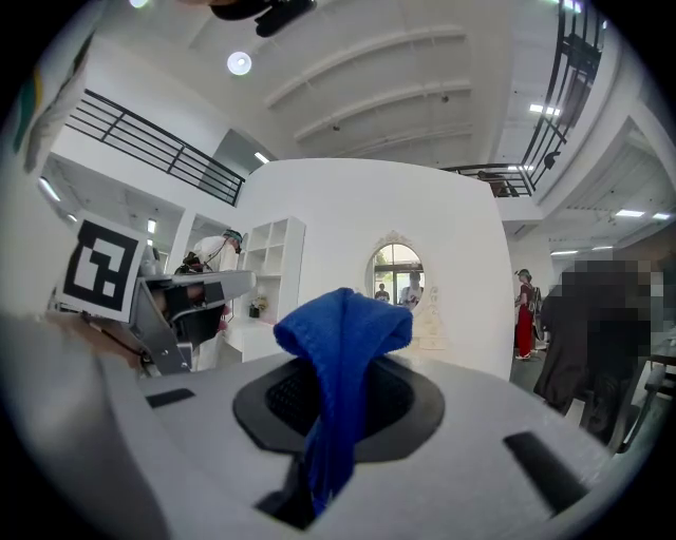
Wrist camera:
Question: need distance the spot at pixel (354, 385) to the spot at pixel (370, 206)
Report lengths in centimeters. A rough figure will do.
Answer: About 153 centimeters apart.

Question: camera to the spot at pixel (212, 171) distance pls
Report lengths in centimeters. A rough figure will do.
Answer: 269 centimeters.

Question: Of the spot at pixel (249, 316) and the spot at pixel (378, 234), which one is farther from the camera?
Answer: It's the spot at pixel (249, 316).

